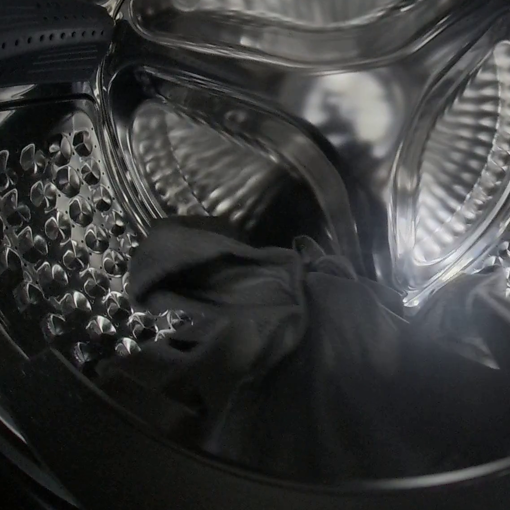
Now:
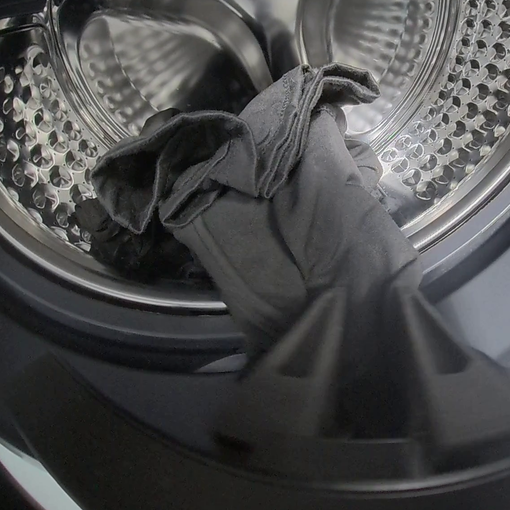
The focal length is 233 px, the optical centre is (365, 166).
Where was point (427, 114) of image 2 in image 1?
[506, 249]
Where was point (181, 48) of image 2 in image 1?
[248, 161]
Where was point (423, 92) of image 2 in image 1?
[502, 223]
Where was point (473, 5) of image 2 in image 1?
out of view
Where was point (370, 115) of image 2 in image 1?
[444, 245]
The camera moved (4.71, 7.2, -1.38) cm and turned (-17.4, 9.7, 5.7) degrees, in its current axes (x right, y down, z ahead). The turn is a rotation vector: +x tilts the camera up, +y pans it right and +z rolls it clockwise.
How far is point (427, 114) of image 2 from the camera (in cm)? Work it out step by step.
Same point in image 1: (506, 249)
Lens distortion: too large to triangulate
Depth ≈ 29.7 cm
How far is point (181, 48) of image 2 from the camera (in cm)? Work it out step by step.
Same point in image 1: (248, 161)
Lens distortion: too large to triangulate
Depth ≈ 18.5 cm
